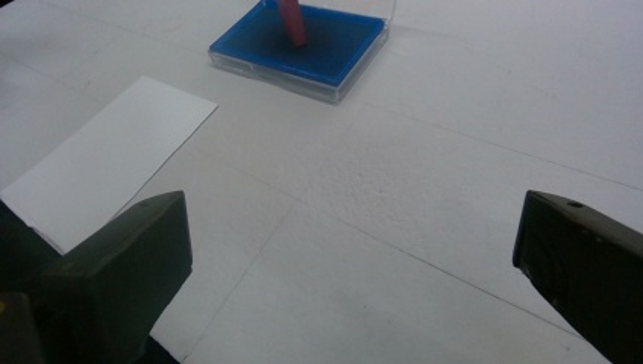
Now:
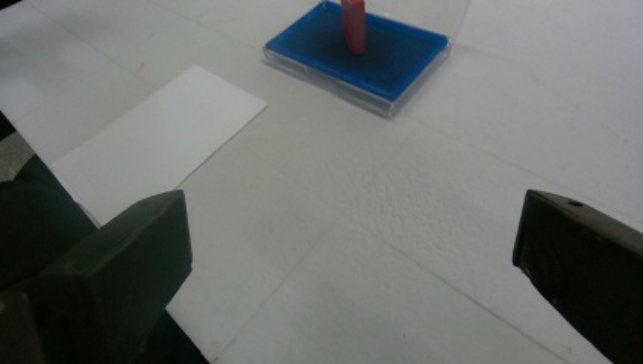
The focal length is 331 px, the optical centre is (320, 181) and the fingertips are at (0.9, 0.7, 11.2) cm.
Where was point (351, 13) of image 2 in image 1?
[287, 7]
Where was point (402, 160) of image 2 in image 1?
[351, 141]
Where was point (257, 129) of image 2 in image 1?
[208, 131]
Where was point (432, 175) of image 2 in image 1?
[381, 151]
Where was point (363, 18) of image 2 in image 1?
[299, 11]
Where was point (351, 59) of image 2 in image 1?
[293, 52]
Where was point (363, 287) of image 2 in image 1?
[322, 266]
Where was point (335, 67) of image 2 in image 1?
[280, 61]
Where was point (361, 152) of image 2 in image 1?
[311, 139]
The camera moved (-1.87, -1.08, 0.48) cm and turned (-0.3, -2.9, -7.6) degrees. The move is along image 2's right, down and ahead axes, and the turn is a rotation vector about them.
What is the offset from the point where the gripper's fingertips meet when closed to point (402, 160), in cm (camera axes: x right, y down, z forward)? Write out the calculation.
Same point in image 1: (351, 141)
Lens distortion: small
With the camera's turn undone = (351, 141) rotated by (0.3, 2.9, 7.6) degrees = (373, 145)
Shift in x = 373 − 402 = -29 px
Pixels from centre = 373 − 320 = 53 px
Depth = (focal length × move right − pixels from centre × move ahead) / shift = (331 × (-1.87) − 53 × 0.48) / (-29) = (-618.97 − 25.44) / (-29) = -644.41 / (-29) = 22.2 cm
Right of the camera = (x − centre x) × depth / focal length = (402 − 320) × 22.2 / 331 = 5.5 cm
Down from the camera = (y − centre y) × depth / focal length = (160 − 181) × 22.2 / 331 = -1.4 cm
From the fingertips = (right, down, depth) − fingertips = (5.5, -1.4, 22.2) − (0.9, 0.7, 11.2) = (4.6, -2.1, 11.0) cm
Is that point where the fingertips would close? no
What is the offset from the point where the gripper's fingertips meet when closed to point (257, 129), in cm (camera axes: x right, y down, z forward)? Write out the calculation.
Same point in image 1: (208, 131)
Lens distortion: small
With the camera's turn undone = (208, 131) rotated by (0.3, 2.9, 7.6) degrees = (234, 117)
Shift in x = 234 − 257 = -23 px
Pixels from centre = 234 − 320 = -86 px
Depth = (focal length × move right − pixels from centre × move ahead) / shift = (331 × (-1.87) − (-86) × 0.48) / (-23) = (-618.97 − (-41.28)) / (-23) = -577.69 / (-23) = 25.1 cm
Right of the camera = (x − centre x) × depth / focal length = (257 − 320) × 25.1 / 331 = -4.8 cm
Down from the camera = (y − centre y) × depth / focal length = (129 − 181) × 25.1 / 331 = -3.9 cm
From the fingertips = (right, down, depth) − fingertips = (-4.8, -3.9, 25.1) − (0.9, 0.7, 11.2) = (-5.7, -4.6, 13.9) cm
Is that point where the fingertips would close? no
